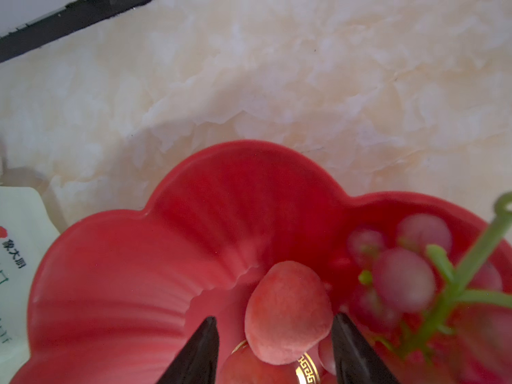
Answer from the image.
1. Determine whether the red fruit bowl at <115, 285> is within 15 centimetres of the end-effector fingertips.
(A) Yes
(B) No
(A)
